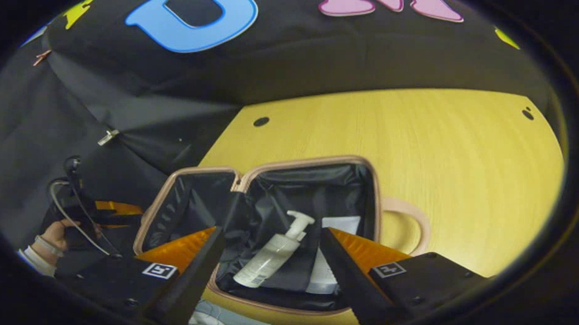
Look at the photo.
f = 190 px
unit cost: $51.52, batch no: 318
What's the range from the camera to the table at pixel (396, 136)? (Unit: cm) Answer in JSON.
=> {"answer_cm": 33.4}
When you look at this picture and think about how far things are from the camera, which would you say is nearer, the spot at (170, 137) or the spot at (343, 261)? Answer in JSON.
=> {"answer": "spot at (343, 261)"}
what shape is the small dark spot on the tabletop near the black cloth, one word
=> oval
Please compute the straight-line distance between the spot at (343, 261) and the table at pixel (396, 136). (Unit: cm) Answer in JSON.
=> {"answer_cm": 32.9}
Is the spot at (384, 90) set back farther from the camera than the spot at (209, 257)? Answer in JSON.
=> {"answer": true}
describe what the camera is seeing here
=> An open case with a black lining sits on a light wooden table, holding a pump bottle and a pale tube, with black cloth and colourful cutouts behind it.
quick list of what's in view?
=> open case, pump bottle, pale tube, wooden table, black cloth, colourful cutouts, gripper jaws, a hand
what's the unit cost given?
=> $51.52
